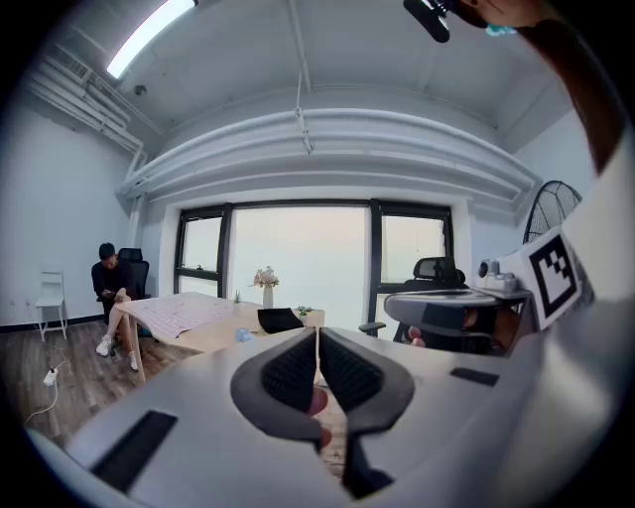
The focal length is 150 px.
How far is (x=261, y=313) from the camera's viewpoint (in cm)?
95.9

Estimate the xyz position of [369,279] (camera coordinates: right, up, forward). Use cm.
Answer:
(50.5, -24.5, 140.9)

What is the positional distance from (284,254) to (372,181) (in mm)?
1137

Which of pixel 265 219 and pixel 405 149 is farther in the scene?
pixel 265 219

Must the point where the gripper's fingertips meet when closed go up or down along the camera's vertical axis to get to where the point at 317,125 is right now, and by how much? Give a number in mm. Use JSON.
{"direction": "up", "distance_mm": 914}

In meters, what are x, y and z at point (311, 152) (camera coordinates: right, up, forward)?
(-0.054, 0.829, 1.081)

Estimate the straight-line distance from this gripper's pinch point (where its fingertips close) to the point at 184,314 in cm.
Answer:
112.8

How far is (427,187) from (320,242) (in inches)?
46.65

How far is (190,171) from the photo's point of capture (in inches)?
45.58

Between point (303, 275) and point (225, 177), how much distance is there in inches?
53.75

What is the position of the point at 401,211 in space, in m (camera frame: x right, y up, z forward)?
(0.866, 0.441, 1.409)

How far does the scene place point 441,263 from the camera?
0.98 meters

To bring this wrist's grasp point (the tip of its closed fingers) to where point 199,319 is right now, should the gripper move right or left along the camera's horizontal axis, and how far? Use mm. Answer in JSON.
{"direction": "left", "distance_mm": 711}

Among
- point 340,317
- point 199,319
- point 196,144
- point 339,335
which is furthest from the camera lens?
point 340,317

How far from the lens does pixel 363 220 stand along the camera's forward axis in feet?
5.01

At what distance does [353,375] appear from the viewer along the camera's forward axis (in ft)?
0.22

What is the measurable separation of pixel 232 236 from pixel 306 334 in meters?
1.91

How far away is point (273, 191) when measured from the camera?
4.504 ft

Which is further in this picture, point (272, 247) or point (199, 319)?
point (272, 247)

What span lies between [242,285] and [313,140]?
1628 millimetres

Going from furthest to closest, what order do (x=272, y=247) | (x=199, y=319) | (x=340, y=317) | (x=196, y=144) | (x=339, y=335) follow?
(x=272, y=247) → (x=340, y=317) → (x=196, y=144) → (x=199, y=319) → (x=339, y=335)

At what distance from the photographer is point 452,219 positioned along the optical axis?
132.0cm

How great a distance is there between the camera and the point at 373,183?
1207 mm

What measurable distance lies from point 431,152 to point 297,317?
5.396 ft

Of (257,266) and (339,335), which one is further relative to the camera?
(257,266)

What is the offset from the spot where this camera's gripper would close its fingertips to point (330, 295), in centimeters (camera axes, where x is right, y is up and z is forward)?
(12.7, -36.9, 139.9)

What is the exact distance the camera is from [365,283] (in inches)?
57.75
